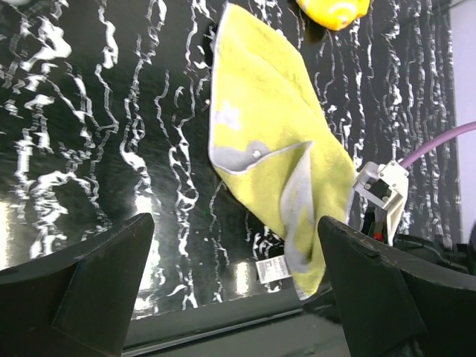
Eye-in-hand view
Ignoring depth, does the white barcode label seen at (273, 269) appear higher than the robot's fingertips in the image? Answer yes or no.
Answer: No
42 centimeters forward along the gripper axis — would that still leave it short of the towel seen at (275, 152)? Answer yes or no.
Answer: No
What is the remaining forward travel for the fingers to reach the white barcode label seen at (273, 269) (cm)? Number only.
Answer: 9.1
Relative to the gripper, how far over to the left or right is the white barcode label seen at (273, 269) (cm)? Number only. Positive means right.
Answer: 5.0
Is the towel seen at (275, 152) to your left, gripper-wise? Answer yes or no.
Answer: No
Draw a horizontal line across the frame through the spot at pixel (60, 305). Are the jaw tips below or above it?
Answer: Above
